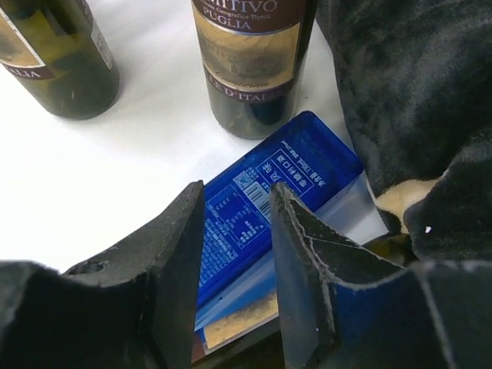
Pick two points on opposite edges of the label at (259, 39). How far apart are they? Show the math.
Real size: about 5.8 cm
Edge pixels: (198, 35), (298, 43)
Apparent size = sqrt((298 - 198)^2 + (43 - 35)^2) = 100 px
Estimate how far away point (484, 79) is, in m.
0.191
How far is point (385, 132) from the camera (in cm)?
25.5
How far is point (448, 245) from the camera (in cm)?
20.6
